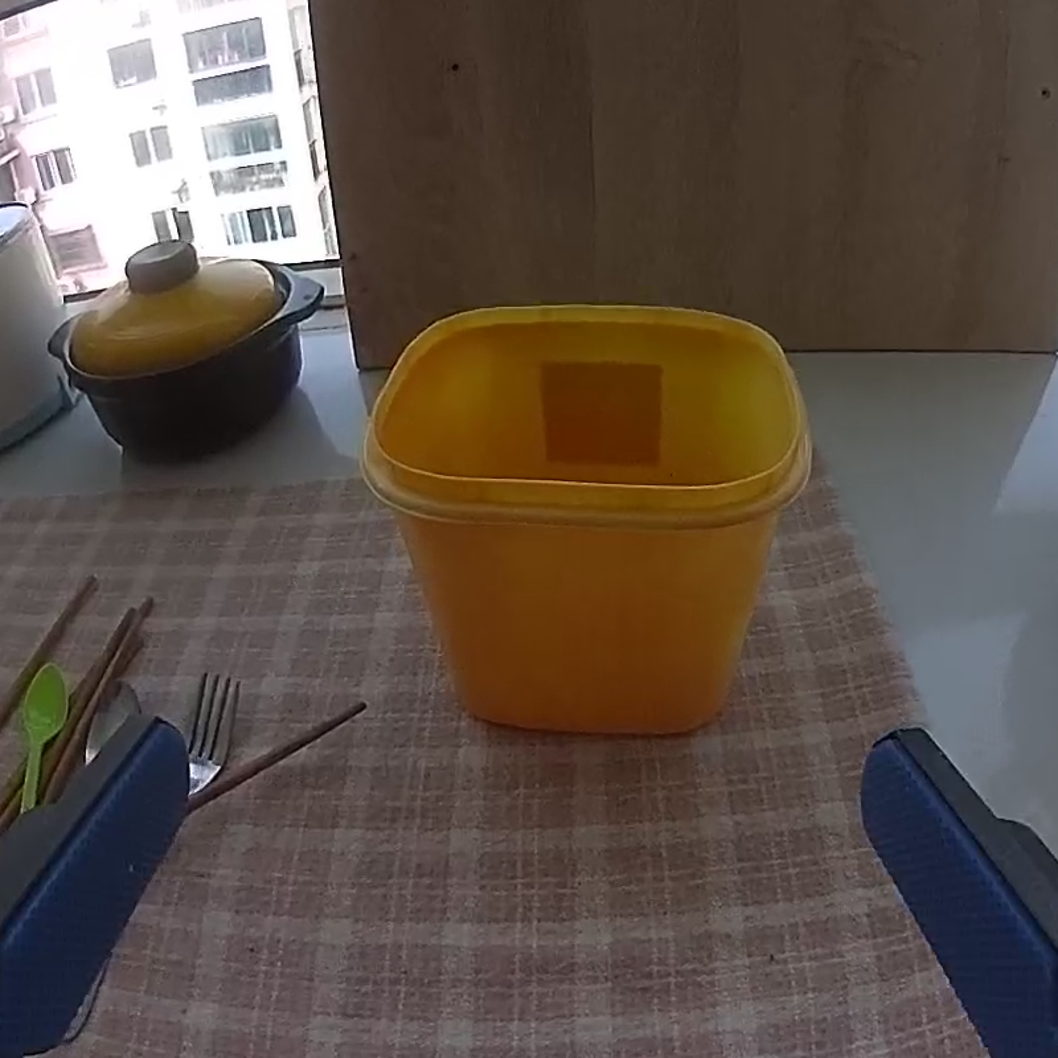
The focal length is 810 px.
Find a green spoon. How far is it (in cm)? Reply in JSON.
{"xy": [40, 732], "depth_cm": 31.9}
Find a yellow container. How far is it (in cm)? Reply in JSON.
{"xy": [593, 520], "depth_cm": 23.0}
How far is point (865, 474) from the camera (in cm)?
44.7
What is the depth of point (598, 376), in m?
0.329
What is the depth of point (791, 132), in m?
0.471
